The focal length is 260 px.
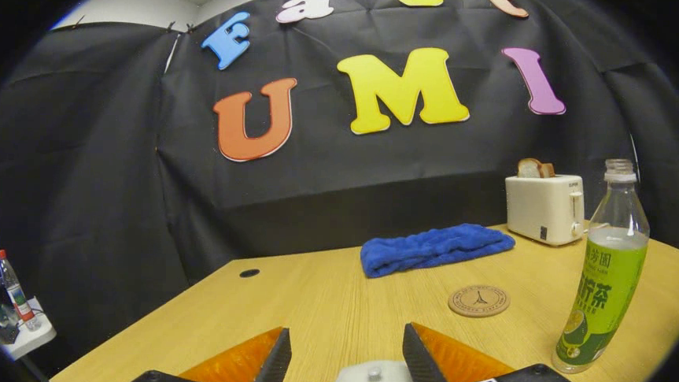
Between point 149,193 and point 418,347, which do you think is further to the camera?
point 149,193

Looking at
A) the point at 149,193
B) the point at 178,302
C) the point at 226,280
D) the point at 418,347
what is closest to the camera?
the point at 418,347

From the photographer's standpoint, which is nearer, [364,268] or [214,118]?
[364,268]

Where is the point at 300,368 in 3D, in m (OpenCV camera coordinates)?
(-0.041, 0.198, 0.190)

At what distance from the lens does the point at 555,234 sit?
0.35m

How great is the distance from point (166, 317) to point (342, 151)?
1.916ft

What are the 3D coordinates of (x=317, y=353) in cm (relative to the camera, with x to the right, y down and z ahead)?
(-2.4, 19.4, 21.5)

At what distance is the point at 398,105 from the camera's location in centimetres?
62.8

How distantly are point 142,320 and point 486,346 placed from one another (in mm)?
539

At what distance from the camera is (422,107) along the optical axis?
2.015 ft

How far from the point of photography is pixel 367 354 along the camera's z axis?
8.00 inches

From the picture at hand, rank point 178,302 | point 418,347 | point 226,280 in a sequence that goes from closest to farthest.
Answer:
point 418,347 → point 178,302 → point 226,280

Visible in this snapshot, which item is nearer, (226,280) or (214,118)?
(226,280)

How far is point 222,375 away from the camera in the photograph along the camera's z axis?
0.235 ft

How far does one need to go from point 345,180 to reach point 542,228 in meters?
0.48

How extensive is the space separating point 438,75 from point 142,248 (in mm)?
1049

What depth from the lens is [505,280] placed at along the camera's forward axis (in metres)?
0.30

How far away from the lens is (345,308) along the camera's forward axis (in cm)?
31.7

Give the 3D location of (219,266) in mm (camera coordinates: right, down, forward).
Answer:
(-388, 263, 708)

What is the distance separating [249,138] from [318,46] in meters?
0.41

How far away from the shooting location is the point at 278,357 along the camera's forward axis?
0.10m

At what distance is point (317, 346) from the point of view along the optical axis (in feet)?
0.75

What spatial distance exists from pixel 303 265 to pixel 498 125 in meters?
0.65
